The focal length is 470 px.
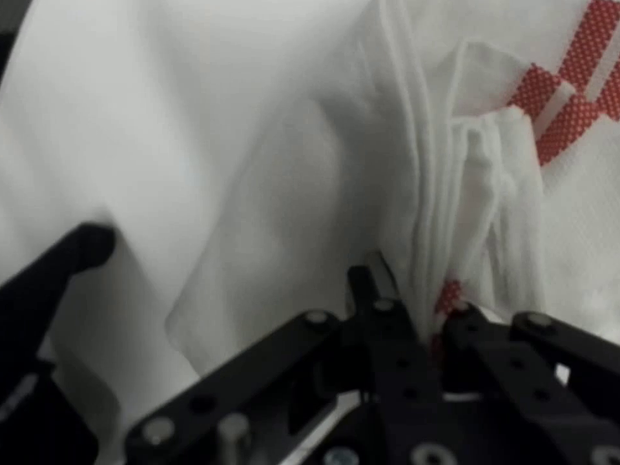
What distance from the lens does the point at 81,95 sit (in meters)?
0.213

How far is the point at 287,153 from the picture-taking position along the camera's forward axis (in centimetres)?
17.6

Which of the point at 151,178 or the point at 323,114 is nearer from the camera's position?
the point at 323,114

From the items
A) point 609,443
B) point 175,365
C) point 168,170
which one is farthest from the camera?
point 175,365

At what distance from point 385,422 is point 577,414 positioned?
0.113ft

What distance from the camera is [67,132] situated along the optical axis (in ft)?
0.723

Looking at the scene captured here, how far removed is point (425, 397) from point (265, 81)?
0.148 metres

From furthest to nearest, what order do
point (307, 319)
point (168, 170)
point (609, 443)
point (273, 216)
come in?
point (168, 170), point (273, 216), point (307, 319), point (609, 443)

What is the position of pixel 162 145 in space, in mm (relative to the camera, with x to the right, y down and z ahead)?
(-66, -39, 212)

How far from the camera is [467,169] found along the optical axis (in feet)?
0.515

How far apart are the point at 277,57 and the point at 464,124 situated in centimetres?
8.2

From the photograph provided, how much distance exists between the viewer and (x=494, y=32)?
0.538 feet

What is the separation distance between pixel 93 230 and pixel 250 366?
0.539 ft

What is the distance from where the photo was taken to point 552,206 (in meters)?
0.170

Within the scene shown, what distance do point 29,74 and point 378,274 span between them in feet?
0.606

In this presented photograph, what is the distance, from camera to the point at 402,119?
153 millimetres

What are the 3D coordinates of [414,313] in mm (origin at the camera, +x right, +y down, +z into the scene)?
(31, 24, 140)

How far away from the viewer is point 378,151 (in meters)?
0.164

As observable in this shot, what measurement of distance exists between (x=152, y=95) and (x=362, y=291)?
0.129 metres

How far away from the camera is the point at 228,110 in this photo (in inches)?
7.94

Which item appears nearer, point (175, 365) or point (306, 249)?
point (306, 249)

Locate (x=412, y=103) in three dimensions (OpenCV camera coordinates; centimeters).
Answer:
(3.2, -4.1, 15.1)

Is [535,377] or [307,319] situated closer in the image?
[535,377]
